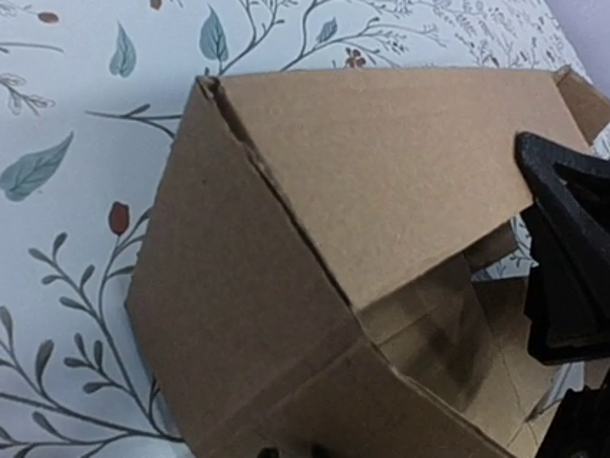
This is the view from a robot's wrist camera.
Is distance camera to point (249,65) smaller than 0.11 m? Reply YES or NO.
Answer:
NO.
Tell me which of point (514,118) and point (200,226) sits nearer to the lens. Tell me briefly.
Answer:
point (200,226)
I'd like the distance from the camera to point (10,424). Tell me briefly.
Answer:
0.114 m or so.
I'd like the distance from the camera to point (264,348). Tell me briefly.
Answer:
Roughly 0.093 m from the viewpoint.
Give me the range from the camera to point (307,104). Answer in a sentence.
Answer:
I'd estimate 0.095 m.
